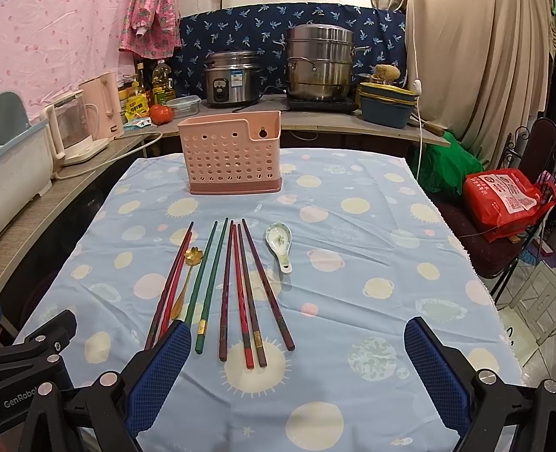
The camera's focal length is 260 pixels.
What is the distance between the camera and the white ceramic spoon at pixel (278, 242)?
37.9 centimeters
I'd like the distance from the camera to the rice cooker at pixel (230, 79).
98.1 centimeters
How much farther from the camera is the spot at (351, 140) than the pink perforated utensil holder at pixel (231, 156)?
46.9 centimeters
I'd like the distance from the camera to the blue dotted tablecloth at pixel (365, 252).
35.7 centimeters
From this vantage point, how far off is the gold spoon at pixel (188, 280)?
33.0 centimeters
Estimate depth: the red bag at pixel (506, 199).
74.9 centimeters
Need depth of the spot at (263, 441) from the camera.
17.0 centimeters
